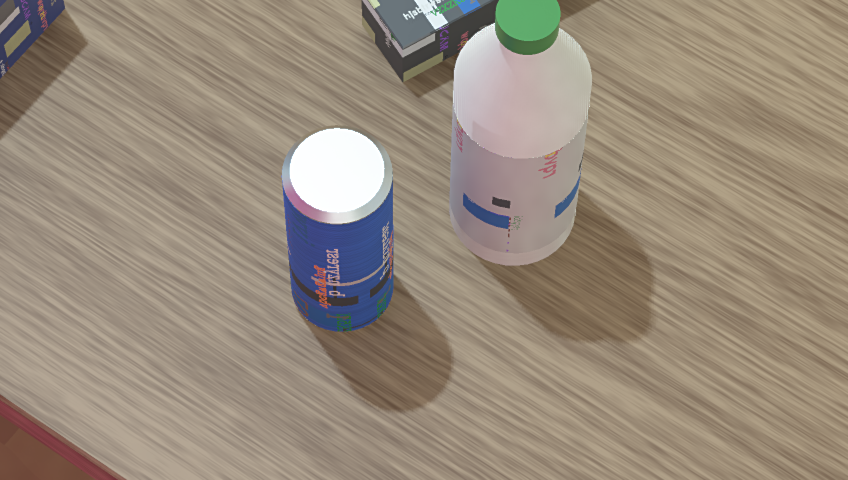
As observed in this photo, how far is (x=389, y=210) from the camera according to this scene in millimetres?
1333

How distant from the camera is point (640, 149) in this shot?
1.473 m

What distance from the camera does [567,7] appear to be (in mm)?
1511

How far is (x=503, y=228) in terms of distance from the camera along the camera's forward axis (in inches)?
55.28

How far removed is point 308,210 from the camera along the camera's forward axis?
1.308 meters

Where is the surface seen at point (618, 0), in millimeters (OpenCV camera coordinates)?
(107, -131, 1513)

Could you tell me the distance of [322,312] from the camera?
140.2 cm

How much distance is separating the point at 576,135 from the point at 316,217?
0.135m

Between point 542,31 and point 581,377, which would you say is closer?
point 542,31

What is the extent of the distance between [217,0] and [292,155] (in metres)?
0.219

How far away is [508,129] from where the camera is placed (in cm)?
131.4

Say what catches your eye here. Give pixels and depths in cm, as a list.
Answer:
- can (339,227): 131.1 cm

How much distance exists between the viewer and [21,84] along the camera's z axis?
1.487 metres

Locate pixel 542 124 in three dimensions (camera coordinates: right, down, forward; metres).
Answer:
(0.056, -0.055, 1.312)

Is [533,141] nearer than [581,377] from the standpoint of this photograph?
Yes

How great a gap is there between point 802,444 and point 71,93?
16.99 inches

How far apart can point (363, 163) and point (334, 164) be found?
0.014 meters
